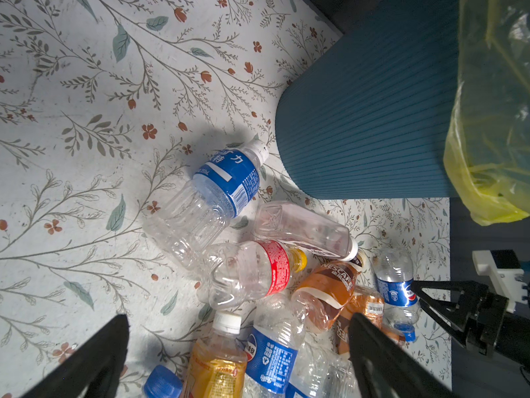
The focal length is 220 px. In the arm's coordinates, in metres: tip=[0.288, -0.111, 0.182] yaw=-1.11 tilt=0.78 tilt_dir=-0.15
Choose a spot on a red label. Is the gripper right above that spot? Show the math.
Red label: at (280, 264)
Where the gripper would land: (156, 272)
Offset right in the image ≈ 0.124 m
Offset up in the image ≈ 0.005 m
Image right, in the arm's axes = (cos(yaw), sin(yaw)) = (cos(-1.11), sin(-1.11)) = (0.445, -0.896)
Image up, in the arm's axes = (-sin(yaw), cos(yaw)) = (0.896, 0.445)
Move = offset right · image right + offset up · image up = 0.124 · (0.445, -0.896) + 0.005 · (0.896, 0.445) = (0.060, -0.109) m
New position = tip + move = (0.288, -0.111) + (0.060, -0.109) = (0.348, -0.220) m
Distance to move = √(0.060² + (-0.109)²) = 0.124 m
Lined up (within 0.02 m)? 0.124 ≥ 0.02, so no
